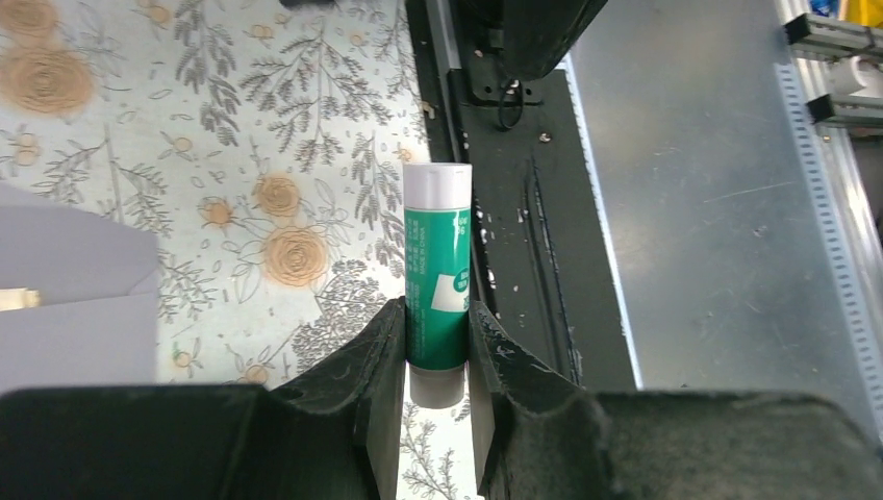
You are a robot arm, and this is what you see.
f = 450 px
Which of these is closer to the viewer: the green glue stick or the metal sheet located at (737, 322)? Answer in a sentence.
The nearer one is the green glue stick.
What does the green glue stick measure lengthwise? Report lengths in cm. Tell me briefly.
Probably 7.2 cm.
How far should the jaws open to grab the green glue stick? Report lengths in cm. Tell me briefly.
Just about 1.8 cm.
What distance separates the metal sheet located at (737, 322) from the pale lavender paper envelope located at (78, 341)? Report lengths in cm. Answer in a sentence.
They're about 53.5 cm apart.
